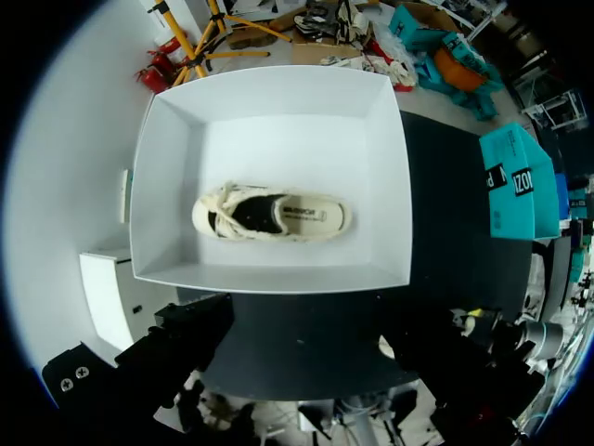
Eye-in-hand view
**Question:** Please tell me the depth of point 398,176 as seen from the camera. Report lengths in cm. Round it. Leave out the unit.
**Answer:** 23

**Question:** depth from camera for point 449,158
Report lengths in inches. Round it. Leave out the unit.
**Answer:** 14

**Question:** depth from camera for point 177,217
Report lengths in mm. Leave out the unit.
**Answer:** 331

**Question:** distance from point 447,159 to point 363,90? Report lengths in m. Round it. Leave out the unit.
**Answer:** 0.27

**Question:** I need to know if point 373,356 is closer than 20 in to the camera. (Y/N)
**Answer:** Y

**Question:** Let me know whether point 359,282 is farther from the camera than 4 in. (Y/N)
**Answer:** Y

